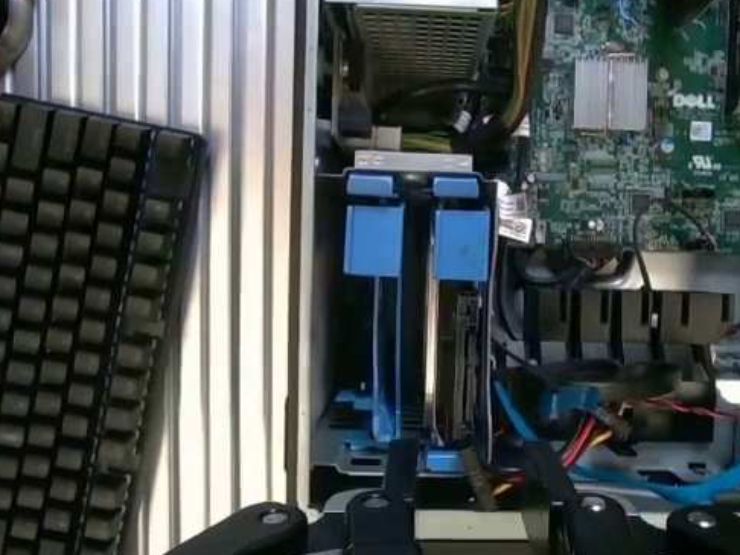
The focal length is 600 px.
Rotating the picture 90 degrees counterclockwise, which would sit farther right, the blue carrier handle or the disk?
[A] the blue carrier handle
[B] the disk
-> B
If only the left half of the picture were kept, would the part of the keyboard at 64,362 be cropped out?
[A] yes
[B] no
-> B
